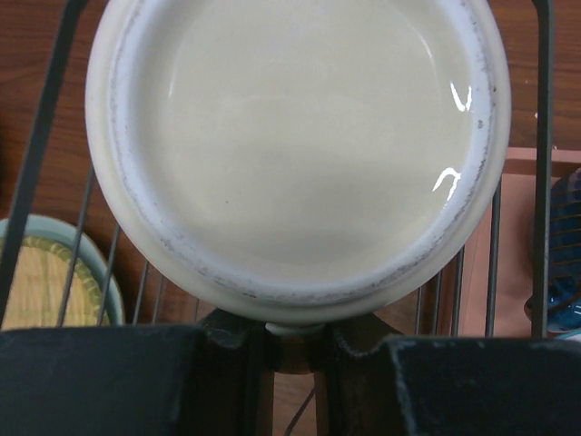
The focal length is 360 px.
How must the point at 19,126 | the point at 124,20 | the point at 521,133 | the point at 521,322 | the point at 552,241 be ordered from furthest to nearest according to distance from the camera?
the point at 19,126 → the point at 521,133 → the point at 521,322 → the point at 552,241 → the point at 124,20

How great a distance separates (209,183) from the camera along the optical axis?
7.8 centimetres

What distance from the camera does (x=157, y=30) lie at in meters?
0.076

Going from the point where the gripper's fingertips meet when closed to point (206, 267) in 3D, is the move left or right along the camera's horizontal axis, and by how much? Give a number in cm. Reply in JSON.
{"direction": "left", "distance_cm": 1.8}

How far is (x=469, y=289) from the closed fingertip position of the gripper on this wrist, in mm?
138

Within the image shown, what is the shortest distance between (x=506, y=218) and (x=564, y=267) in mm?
52

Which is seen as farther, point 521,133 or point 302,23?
point 521,133

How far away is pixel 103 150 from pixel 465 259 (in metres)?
0.202

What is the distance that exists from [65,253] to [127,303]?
6.0 centimetres

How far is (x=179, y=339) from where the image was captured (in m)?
0.034

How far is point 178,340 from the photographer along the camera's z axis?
3.3cm

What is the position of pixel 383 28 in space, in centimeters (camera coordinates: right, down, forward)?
(1.9, -4.4, 7.9)

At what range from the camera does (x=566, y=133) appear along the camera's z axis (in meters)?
0.248

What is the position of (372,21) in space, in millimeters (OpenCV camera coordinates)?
(17, -45, 79)

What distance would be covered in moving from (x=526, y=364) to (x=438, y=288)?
0.220 meters

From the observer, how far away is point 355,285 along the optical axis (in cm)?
7.6

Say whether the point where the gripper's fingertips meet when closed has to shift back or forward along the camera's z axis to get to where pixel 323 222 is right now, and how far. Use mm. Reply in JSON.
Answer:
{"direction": "back", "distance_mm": 71}

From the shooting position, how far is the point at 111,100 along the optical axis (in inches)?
2.93

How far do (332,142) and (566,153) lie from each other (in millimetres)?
207

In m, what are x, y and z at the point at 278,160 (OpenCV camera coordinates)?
(-0.004, -0.014, 0.079)

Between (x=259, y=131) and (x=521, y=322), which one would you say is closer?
(x=259, y=131)

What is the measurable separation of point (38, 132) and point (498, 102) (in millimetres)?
213

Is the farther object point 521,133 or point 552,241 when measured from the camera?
point 521,133

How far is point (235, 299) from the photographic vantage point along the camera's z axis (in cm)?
7.7

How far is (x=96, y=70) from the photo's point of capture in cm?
7.5

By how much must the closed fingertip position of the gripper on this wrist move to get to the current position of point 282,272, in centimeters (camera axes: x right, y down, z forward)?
(-0.2, -0.7, -7.2)

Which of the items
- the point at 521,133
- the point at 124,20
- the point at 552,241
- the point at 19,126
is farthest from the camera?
the point at 19,126
